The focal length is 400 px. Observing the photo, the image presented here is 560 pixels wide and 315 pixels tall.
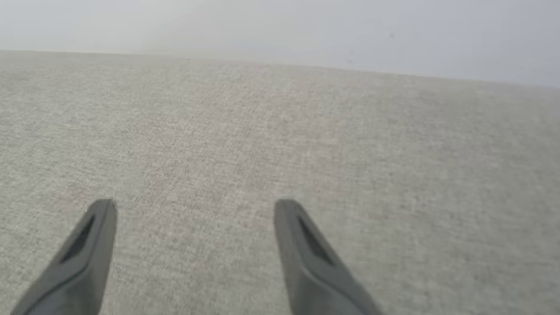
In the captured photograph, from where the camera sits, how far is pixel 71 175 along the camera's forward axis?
173 millimetres

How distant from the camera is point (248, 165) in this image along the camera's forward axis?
0.188 meters

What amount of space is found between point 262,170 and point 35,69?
0.250m

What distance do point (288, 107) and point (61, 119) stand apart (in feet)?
0.456

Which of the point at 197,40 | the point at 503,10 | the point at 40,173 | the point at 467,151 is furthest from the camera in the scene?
the point at 197,40

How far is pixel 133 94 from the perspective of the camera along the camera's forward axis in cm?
25.8

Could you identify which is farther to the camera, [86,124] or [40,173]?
[86,124]

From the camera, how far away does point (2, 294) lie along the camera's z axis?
0.382ft

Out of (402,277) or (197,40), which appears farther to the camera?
(197,40)

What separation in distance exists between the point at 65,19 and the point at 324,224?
572 millimetres

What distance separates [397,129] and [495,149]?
0.044m

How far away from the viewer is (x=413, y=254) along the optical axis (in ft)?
0.484

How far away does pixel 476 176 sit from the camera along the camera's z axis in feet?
0.624

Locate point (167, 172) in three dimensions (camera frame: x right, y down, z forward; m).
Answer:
(-0.052, 0.007, 0.180)

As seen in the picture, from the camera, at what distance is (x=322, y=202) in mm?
168

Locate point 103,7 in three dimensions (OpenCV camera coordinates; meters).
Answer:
(-0.247, -0.215, 0.532)

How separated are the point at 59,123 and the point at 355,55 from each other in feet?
1.211

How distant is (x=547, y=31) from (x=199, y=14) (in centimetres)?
37.2

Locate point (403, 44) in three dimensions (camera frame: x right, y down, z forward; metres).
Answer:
(0.132, -0.124, 0.485)

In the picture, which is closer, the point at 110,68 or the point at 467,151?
the point at 467,151

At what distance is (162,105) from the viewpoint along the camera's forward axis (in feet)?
0.793

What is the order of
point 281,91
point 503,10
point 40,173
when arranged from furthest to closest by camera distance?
point 503,10 > point 281,91 > point 40,173

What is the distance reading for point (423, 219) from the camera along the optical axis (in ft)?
0.536
